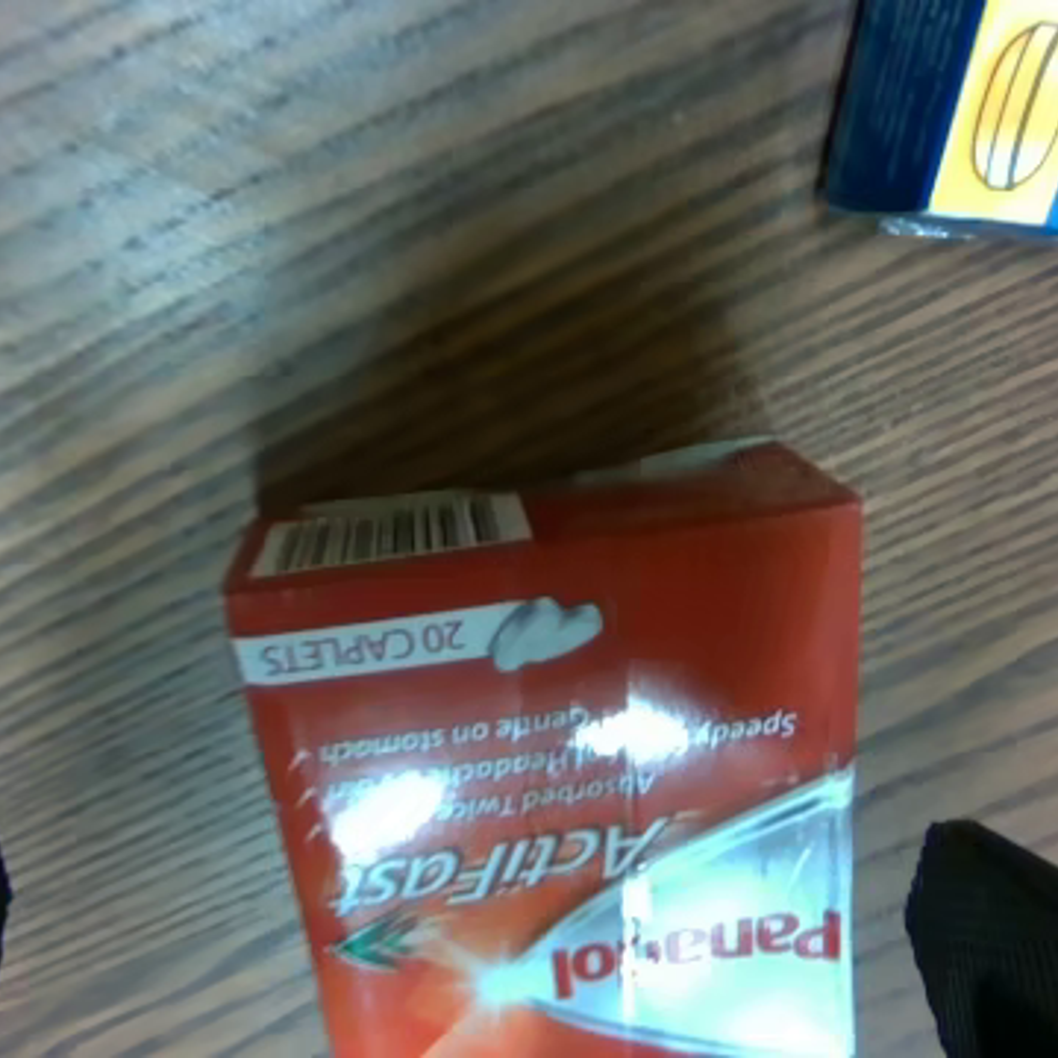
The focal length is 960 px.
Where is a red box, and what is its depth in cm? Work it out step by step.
Pixel: (548, 662)
Endpoints: (264, 756), (852, 748)
Span in the image = sqrt((852 - 264)^2 + (756 - 748)^2) = 588 px
Physical span ≈ 6.7 cm
Distance from the camera = focal length * physical span / span in the image = 960 * 6.7 / 588 = 10.9 cm
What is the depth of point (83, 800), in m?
0.14
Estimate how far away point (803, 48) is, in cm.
11.2
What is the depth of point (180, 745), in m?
0.14
